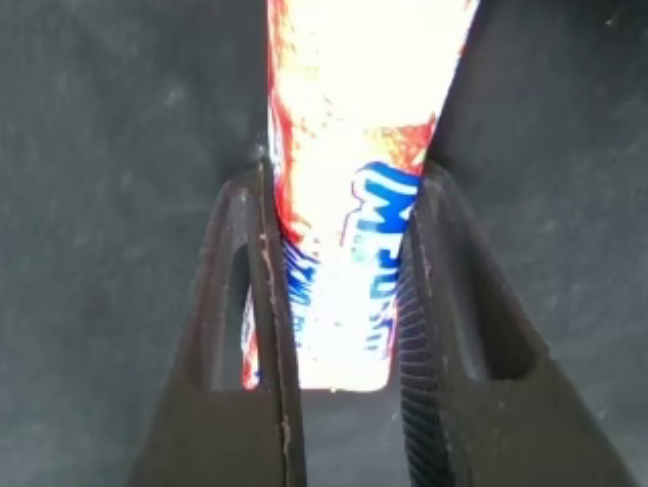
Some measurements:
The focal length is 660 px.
- hey which is further back, the point at (330, 367) or the point at (299, 103)
= point at (330, 367)
- hey which is further back, the point at (9, 387) or the point at (638, 37)
= point at (9, 387)
- hey which is further back, the point at (618, 322) or the point at (622, 222)
= point at (618, 322)
- How far away from the viewer does the point at (597, 183) sit, in cm? Round it. Number only.
= 12
